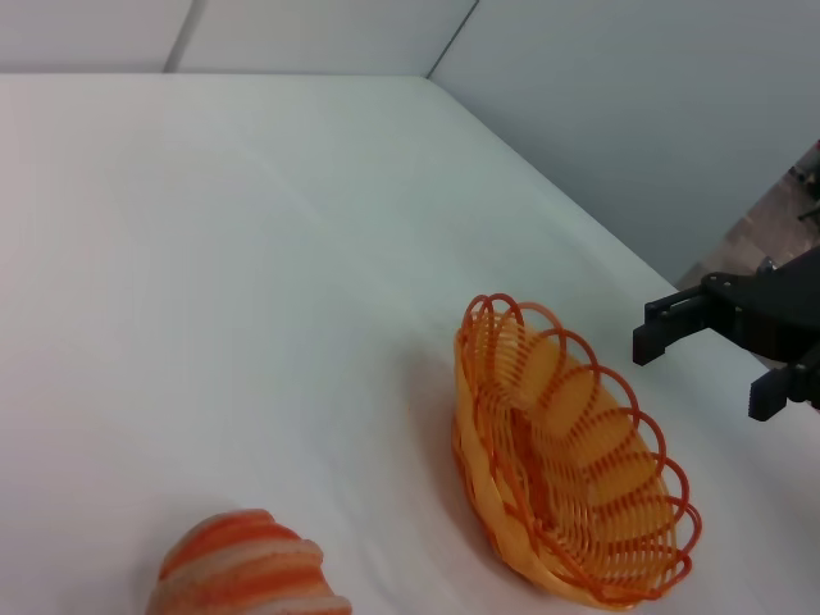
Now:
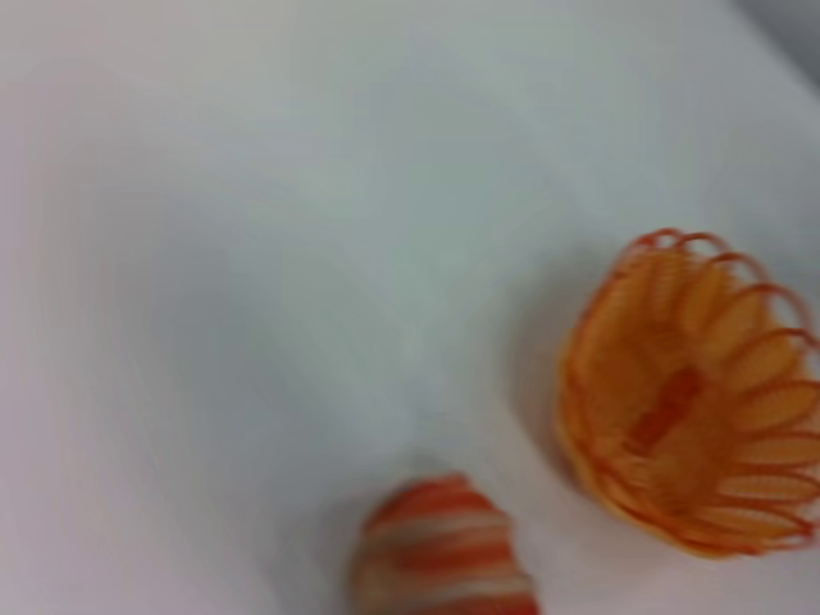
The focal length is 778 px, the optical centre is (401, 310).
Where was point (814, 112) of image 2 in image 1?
[558, 214]
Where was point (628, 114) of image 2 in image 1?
[398, 216]
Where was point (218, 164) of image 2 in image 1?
out of view
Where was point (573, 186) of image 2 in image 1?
[357, 273]
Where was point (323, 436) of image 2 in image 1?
[120, 508]
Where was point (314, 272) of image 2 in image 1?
[98, 354]
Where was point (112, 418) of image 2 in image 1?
out of view
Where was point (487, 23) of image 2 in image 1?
[257, 145]
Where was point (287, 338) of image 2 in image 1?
[72, 417]
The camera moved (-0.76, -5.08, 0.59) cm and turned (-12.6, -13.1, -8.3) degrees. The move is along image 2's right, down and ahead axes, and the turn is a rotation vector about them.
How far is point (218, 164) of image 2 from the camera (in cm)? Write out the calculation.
Same point in image 1: out of view, so can't triangulate
Estimated depth ~ 32.9 cm
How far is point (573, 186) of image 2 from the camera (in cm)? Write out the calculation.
Same point in image 1: (357, 273)
Lens distortion: small
Corrected for the turn = (357, 273) rotated by (12.6, 13.1, 8.3) degrees = (557, 102)
Shift in y = 102 - 186 = -84 px
Pixels from centre = 102 - 310 = -208 px
Depth = (focal length * move down - pixels from centre * move ahead) / shift = (778 * (-5.08) - (-208) * 0.59) / (-84) = (-3952.24 - (-122.72)) / (-84) = -3829.52 / (-84) = 45.6 cm
